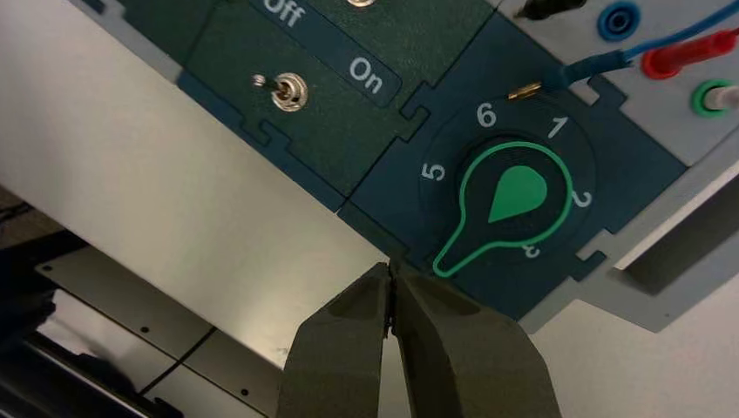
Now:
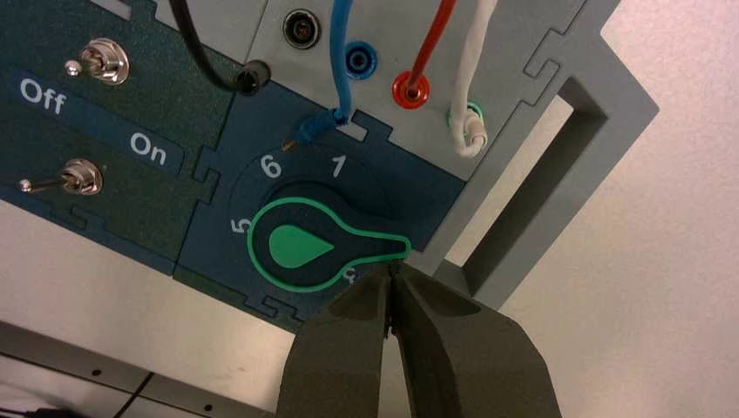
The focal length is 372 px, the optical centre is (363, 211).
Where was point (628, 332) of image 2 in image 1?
out of view
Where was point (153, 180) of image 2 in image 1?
[358, 108]
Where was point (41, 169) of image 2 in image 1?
[250, 78]
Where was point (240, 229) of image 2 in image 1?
[431, 175]
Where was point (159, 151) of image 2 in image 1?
[375, 80]
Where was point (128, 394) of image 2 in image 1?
[172, 359]
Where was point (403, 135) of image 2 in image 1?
[636, 107]
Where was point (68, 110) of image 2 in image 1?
[302, 24]
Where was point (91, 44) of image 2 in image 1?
out of view
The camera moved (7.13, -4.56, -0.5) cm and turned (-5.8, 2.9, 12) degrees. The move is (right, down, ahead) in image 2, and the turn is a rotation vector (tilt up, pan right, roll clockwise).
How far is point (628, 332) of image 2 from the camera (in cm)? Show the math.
Same point in image 1: out of view, so can't triangulate
Depth ≈ 27.5 cm
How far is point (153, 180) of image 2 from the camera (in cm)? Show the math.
Same point in image 1: (358, 108)
Lens distortion: small
Without the rotation = (358, 108) rotated by (5.8, -2.9, -12) degrees = (313, 71)
Shift in x = 313 - 153 = 160 px
Pixels from centre = 313 - 363 = -50 px
Depth = (focal length × move right - pixels from centre × move ahead) / shift = (372 × 7.13 - (-50) × (-0.5)) / 160 = (2652.36 - 25) / 160 = 2627.36 / 160 = 16.4 cm
